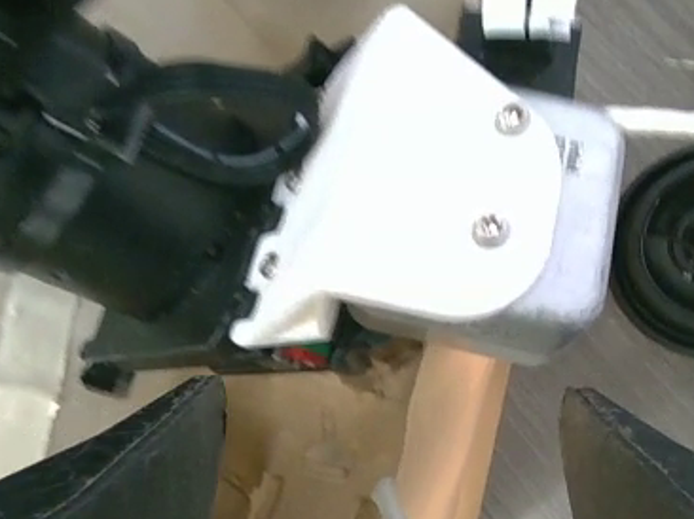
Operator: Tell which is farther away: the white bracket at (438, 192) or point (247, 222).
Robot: Probably point (247, 222).
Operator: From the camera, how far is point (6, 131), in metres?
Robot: That's 0.143 metres.
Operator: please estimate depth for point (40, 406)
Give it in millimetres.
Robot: 222 millimetres from the camera.
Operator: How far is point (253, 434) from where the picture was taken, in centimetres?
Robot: 29.9 centimetres or so.
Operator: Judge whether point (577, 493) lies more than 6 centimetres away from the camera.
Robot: yes
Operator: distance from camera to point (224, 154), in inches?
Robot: Roughly 6.5 inches.
